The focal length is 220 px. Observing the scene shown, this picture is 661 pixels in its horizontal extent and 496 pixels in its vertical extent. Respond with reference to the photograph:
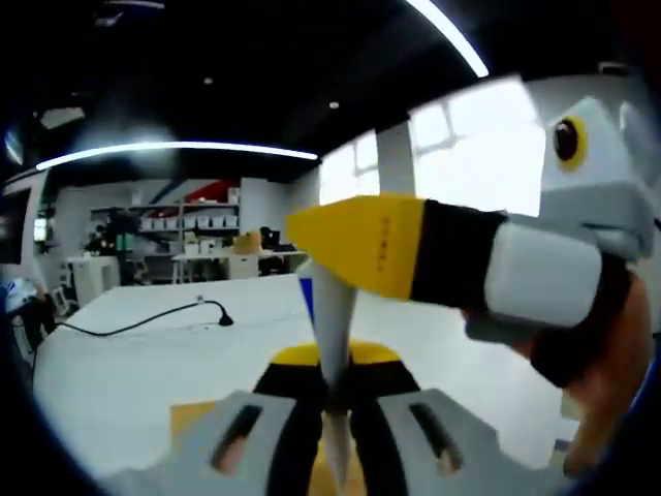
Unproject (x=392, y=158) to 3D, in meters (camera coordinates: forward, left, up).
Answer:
(2.815, -0.790, 1.229)

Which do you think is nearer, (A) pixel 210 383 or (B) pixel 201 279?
(A) pixel 210 383

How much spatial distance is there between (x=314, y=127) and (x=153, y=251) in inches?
168.58

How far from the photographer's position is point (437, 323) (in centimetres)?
42.5

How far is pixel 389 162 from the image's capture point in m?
2.864

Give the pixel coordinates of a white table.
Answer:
(124,362)

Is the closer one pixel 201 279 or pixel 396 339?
pixel 396 339

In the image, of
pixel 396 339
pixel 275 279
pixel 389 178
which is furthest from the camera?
pixel 389 178

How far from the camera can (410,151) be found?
2.562m

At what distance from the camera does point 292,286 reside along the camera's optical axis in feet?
2.865

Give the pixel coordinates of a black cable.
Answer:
(225, 320)

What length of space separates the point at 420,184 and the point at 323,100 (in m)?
1.837

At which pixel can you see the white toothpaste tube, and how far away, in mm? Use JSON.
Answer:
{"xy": [333, 332], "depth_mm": 75}

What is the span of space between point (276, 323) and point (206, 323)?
0.176 meters

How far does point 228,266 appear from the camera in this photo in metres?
2.606

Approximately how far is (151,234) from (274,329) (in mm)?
5057

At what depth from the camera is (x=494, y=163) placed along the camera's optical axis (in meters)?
1.710

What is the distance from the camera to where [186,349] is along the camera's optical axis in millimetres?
291

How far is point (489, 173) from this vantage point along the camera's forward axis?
1781 millimetres

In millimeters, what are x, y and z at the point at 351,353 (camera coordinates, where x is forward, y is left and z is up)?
(91, -7, -50)

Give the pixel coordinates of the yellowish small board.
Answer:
[191, 419]
